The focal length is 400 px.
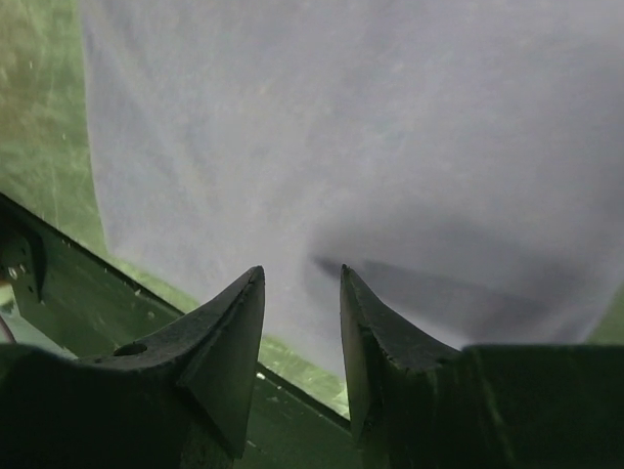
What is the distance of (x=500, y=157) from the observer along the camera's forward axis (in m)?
0.133

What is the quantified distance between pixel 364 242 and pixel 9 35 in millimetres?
249

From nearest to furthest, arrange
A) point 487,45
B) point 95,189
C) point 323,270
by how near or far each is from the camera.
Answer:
point 487,45 → point 323,270 → point 95,189

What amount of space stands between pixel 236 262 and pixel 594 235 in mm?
160

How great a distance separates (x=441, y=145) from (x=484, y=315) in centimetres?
6.9

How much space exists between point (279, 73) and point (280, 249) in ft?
0.266

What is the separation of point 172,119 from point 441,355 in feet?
0.582

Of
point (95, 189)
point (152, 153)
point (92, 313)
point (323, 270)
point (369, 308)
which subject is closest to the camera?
point (369, 308)

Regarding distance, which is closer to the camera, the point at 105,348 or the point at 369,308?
the point at 369,308

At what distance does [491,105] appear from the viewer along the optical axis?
129mm

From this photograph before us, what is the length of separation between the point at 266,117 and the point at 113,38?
0.098 m

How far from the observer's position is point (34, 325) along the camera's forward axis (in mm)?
379

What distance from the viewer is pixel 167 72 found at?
0.190 meters

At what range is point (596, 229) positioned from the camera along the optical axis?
127 millimetres

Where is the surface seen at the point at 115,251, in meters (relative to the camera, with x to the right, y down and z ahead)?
(-0.134, 0.011, 0.274)

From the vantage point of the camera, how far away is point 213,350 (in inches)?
3.18

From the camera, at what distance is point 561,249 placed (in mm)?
135

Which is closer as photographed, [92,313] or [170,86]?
[170,86]

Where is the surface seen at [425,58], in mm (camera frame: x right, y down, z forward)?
(38, -59, 133)

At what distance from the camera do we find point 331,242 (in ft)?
0.593

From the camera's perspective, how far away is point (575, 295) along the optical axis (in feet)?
0.453

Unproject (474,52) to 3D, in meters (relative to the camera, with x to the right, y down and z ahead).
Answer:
(0.051, -0.058, 0.125)
